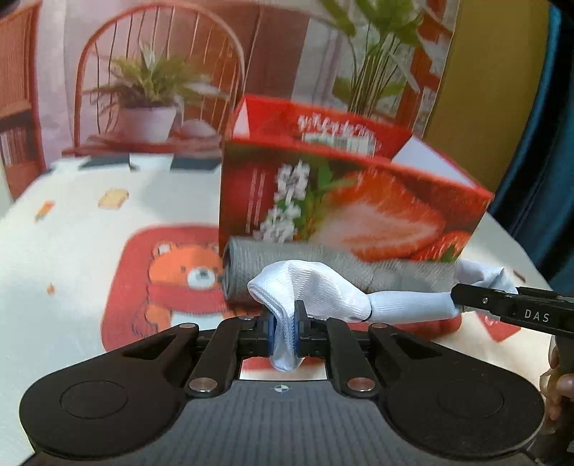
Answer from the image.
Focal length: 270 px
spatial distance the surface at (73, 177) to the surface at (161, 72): 29.1cm.
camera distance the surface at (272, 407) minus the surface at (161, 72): -39.9cm.
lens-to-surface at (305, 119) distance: 39.5cm.
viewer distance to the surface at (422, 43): 46.8cm.
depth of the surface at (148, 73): 44.3cm.
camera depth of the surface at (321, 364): 19.8cm.
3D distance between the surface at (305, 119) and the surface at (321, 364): 35.4cm.
